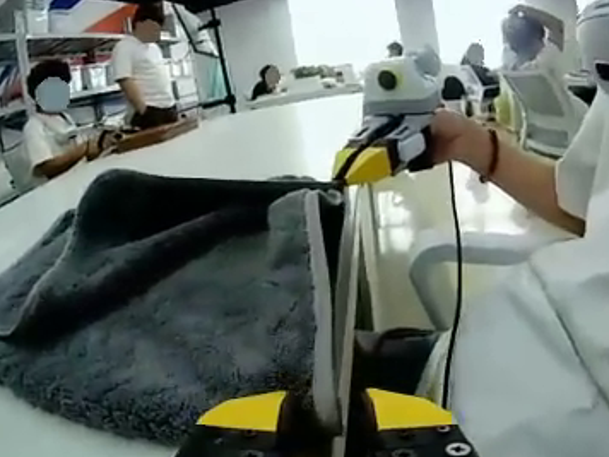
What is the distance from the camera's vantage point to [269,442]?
79 millimetres

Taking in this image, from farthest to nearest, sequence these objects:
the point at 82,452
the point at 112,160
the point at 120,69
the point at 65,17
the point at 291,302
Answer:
the point at 65,17 > the point at 120,69 > the point at 112,160 > the point at 291,302 > the point at 82,452

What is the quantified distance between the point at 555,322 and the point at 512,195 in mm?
254

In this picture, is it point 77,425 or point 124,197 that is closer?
point 77,425

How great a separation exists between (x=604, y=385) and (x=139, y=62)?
2518 millimetres

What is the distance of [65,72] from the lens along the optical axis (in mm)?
1488

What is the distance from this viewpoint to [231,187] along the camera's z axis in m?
0.28

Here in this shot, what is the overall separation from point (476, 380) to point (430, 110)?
0.902 feet

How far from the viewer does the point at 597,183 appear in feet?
0.89

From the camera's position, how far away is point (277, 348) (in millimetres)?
149

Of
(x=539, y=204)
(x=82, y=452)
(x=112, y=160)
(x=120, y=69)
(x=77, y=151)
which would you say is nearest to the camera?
(x=82, y=452)

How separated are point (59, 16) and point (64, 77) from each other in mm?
1562

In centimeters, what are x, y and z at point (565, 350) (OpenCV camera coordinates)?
(17.4, 8.1, 18.6)

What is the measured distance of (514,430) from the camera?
0.17m

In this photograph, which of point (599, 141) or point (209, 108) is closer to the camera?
point (599, 141)

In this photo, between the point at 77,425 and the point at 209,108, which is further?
the point at 209,108

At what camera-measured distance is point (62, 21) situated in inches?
89.13

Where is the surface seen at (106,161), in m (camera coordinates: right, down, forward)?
(-0.714, -0.241, 1.155)

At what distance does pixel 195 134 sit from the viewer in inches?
50.33

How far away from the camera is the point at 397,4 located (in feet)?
16.16

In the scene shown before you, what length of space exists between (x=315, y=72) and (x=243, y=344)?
390.8 cm

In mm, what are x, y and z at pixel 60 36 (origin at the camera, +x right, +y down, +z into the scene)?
(-2077, -1612, 2224)

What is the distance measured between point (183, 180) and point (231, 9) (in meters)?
6.16
